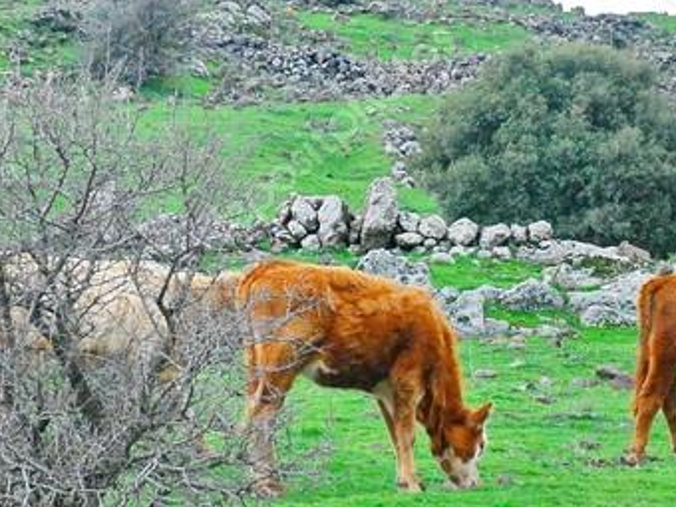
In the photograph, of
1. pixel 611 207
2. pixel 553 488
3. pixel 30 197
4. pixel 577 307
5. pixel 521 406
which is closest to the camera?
pixel 30 197

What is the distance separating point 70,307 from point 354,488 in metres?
4.95

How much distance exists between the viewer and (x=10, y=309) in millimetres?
13535

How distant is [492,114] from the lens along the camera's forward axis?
38.9 m

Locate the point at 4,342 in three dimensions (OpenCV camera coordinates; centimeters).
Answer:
(-210, 57, 1357)

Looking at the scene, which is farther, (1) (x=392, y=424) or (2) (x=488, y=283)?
(2) (x=488, y=283)

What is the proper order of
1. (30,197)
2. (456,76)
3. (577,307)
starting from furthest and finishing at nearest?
(456,76), (577,307), (30,197)

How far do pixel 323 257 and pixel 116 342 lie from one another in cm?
1874

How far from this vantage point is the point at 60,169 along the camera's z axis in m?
13.5

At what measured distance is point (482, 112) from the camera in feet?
128

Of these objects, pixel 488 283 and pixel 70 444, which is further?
pixel 488 283

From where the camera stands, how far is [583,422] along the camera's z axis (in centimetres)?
2235

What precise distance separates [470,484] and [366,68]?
138ft

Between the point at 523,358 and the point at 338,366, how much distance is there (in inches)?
366

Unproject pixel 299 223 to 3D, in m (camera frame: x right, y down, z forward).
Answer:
(-0.61, -0.47, 33.73)

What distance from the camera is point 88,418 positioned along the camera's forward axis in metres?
13.7

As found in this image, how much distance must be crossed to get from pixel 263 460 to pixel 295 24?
52185 mm

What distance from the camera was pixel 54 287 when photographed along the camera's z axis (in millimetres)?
13487

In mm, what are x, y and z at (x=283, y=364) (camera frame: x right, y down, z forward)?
(-410, 832, 16161)

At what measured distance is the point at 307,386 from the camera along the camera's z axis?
78.2 feet

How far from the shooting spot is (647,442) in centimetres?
2051

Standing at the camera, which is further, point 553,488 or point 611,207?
point 611,207

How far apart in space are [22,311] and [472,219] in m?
24.7
